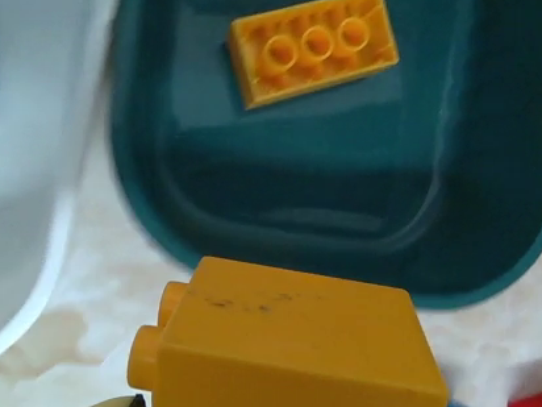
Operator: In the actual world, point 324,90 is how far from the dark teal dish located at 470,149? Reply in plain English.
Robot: Point 324,90 and the dark teal dish located at 470,149 sit about 7.2 centimeters from each other.
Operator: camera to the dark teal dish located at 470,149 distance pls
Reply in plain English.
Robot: The camera's distance to the dark teal dish located at 470,149 comes out to 23.9 centimeters.
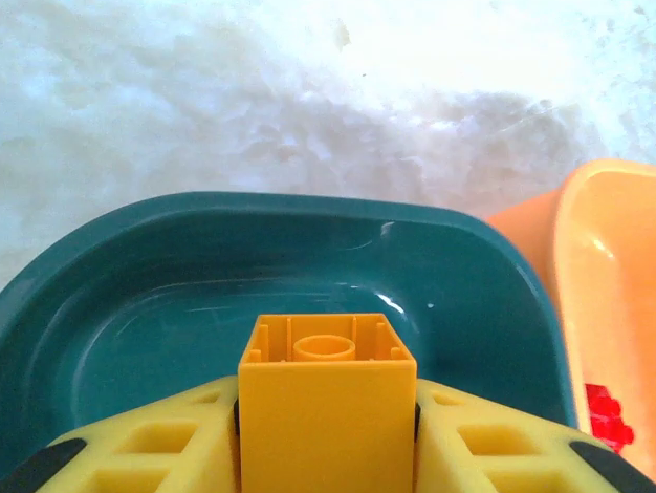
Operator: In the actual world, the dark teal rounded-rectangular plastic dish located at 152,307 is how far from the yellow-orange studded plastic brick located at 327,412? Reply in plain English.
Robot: The dark teal rounded-rectangular plastic dish located at 152,307 and the yellow-orange studded plastic brick located at 327,412 sit about 9.1 centimeters from each other.
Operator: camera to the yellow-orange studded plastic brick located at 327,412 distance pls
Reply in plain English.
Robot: The camera's distance to the yellow-orange studded plastic brick located at 327,412 comes out to 7.4 centimeters.
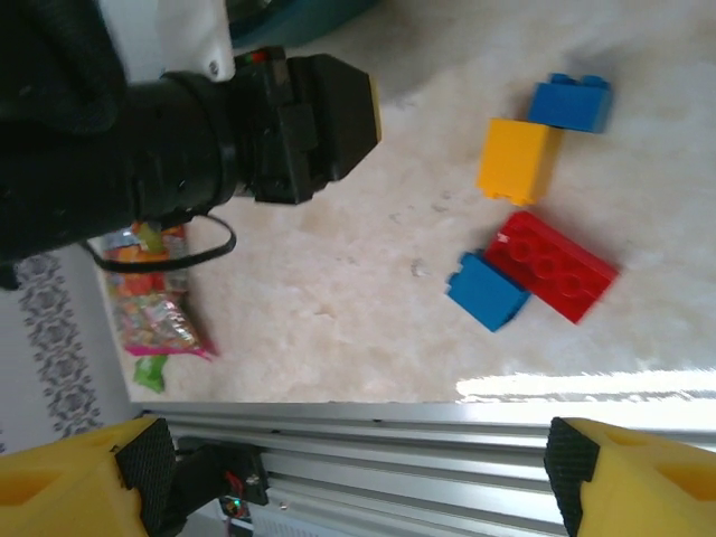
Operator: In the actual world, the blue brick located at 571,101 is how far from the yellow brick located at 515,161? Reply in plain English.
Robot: The blue brick located at 571,101 and the yellow brick located at 515,161 sit about 3.8 centimeters from each other.
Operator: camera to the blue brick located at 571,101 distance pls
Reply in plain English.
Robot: The camera's distance to the blue brick located at 571,101 comes out to 21.0 centimeters.
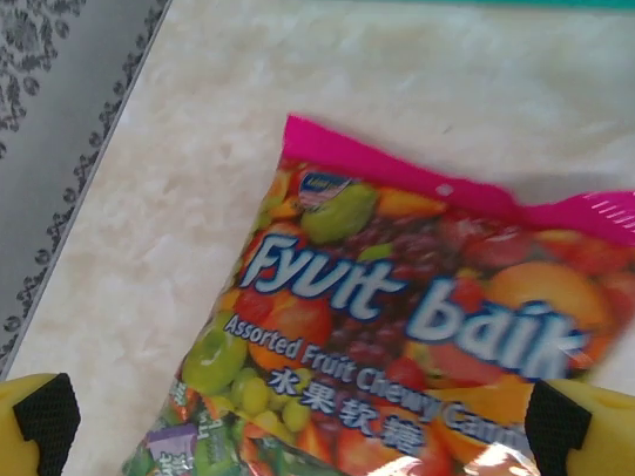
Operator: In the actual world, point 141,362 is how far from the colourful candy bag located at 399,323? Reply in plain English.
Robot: Point 141,362 and the colourful candy bag located at 399,323 sit about 17.6 centimeters from each other.
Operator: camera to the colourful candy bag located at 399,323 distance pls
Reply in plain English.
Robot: The camera's distance to the colourful candy bag located at 399,323 comes out to 19.9 centimeters.
